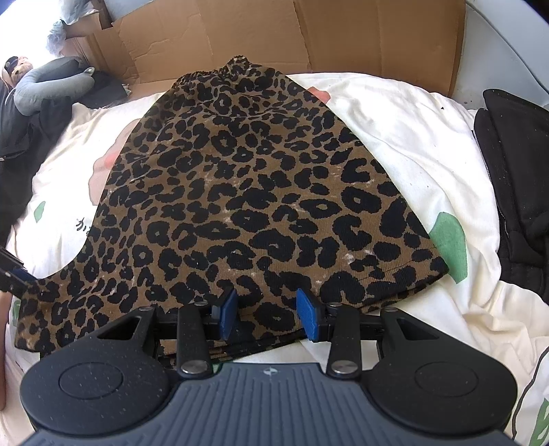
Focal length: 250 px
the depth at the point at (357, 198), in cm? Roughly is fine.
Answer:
roughly 21 cm
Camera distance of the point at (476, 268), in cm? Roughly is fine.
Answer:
roughly 14 cm
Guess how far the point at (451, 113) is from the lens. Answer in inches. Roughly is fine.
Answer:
roughly 10 in
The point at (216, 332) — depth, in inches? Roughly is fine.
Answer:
roughly 4 in
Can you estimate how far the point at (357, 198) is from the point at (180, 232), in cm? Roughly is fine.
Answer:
roughly 16 cm
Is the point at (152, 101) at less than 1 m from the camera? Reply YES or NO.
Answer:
YES
